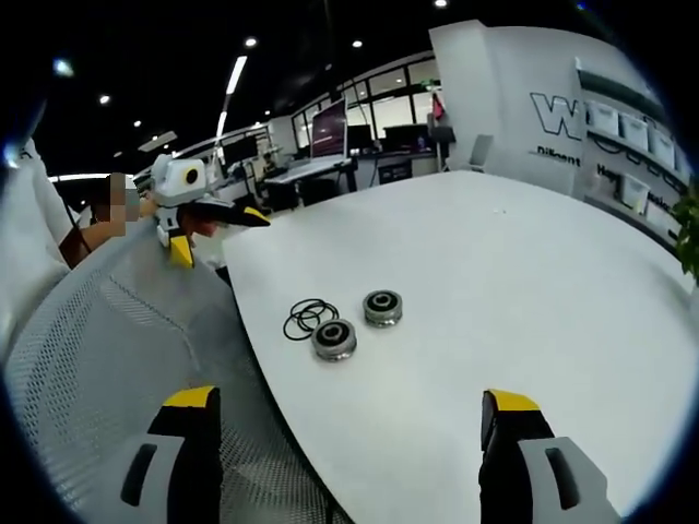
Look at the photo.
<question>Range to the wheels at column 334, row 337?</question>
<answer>Approximately 20.1 centimetres.</answer>
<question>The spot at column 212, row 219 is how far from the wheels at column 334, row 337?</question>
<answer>Approximately 27.7 centimetres.</answer>
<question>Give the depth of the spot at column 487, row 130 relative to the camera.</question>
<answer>Approximately 148.4 centimetres.</answer>
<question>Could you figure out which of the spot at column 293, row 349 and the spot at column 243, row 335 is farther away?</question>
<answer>The spot at column 243, row 335.</answer>
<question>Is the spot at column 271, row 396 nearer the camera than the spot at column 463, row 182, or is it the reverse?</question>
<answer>The spot at column 271, row 396.</answer>
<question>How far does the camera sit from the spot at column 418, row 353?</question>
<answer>Approximately 19.5 centimetres.</answer>
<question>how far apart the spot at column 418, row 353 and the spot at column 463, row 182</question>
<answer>Approximately 68.1 centimetres.</answer>
